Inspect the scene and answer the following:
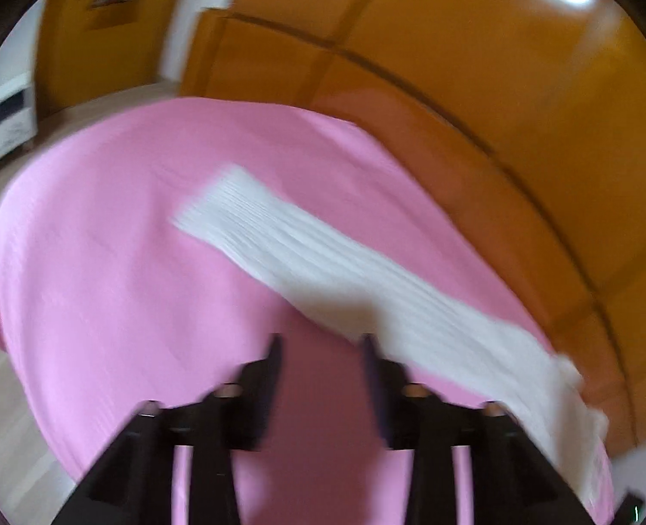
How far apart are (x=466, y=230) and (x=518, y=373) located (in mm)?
313

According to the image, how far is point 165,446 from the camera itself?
0.059 m

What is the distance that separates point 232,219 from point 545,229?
55.1cm

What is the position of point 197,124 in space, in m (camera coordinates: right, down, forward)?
(-0.150, -0.167, 0.260)

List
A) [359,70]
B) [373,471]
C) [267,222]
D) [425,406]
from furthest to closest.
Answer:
1. [359,70]
2. [267,222]
3. [373,471]
4. [425,406]

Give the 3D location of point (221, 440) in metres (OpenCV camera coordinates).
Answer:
(-0.028, 0.049, 0.057)

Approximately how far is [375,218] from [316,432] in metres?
0.256

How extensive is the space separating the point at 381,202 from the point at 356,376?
0.830 feet

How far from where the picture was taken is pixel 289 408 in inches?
6.08

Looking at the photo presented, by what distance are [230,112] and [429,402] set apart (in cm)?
38.7

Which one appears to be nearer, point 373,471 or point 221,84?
point 373,471

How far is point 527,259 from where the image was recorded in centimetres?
43.0

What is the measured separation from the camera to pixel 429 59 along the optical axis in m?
0.358

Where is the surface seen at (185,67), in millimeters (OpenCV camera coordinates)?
(-449, -652, 604)

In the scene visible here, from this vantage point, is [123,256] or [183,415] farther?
[123,256]

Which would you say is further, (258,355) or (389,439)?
(258,355)

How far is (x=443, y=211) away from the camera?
50.0 cm

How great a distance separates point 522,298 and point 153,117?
737mm

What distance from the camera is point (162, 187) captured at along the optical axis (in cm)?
19.5

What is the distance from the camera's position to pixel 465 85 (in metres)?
0.352

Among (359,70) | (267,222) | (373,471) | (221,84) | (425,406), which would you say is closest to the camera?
(425,406)

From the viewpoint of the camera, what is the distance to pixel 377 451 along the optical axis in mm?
157

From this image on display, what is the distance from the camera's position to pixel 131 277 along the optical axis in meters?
0.148
